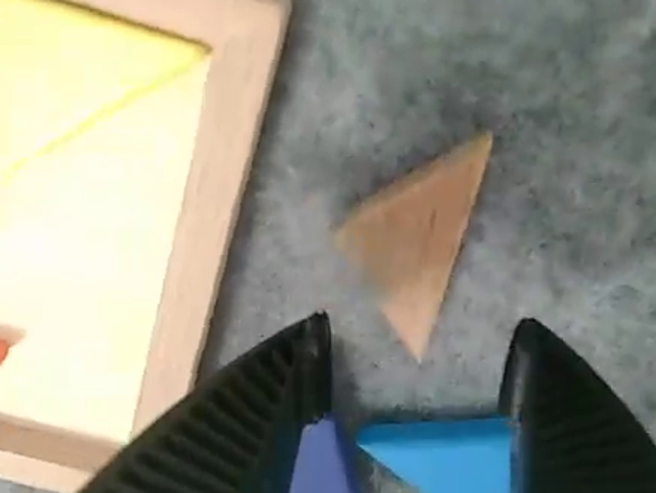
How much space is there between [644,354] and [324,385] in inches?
2.80

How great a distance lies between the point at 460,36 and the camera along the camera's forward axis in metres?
0.11

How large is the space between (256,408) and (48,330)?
0.07 meters

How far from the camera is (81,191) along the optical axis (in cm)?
13.3

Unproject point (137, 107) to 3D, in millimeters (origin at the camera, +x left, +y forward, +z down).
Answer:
(34, 123, -25)

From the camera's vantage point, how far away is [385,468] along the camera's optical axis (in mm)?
162

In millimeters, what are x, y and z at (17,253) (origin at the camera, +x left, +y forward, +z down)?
(61, 141, 1)

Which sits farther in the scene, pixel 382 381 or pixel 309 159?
pixel 382 381

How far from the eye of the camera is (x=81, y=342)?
15.0 centimetres

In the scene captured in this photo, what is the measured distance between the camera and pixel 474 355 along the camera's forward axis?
0.477 feet

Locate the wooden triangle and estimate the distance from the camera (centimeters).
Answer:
[414, 239], 12.7 centimeters

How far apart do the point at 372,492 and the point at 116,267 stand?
0.267 ft

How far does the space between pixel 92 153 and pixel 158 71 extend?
0.02 meters

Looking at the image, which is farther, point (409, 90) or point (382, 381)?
point (382, 381)

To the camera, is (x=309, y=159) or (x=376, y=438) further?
(x=376, y=438)

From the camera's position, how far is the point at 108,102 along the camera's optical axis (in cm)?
11.9

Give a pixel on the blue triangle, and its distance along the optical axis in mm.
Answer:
(454, 460), 149 mm

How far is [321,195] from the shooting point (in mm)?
131

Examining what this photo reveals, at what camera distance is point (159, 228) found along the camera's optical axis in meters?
0.14
